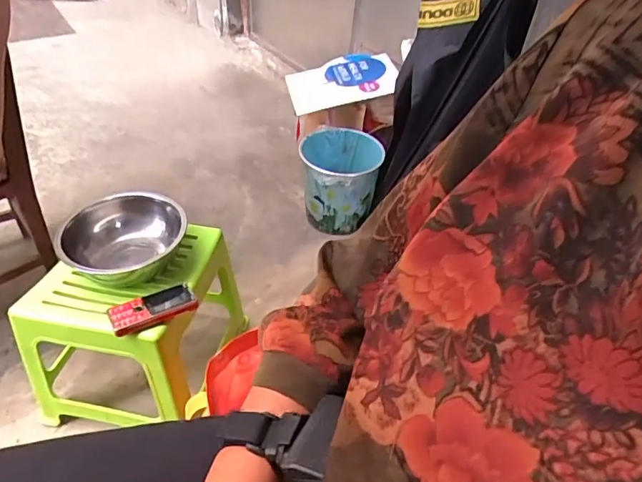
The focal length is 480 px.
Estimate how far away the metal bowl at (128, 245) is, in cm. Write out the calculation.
Edge pixels: (54, 237), (183, 237)
Actual size ≈ 22.3 cm
Size in the image = 183 - 54 = 129 px
Depth = focal length × actual size / size in the image = 480 × 22.3 / 129 = 83.0 cm
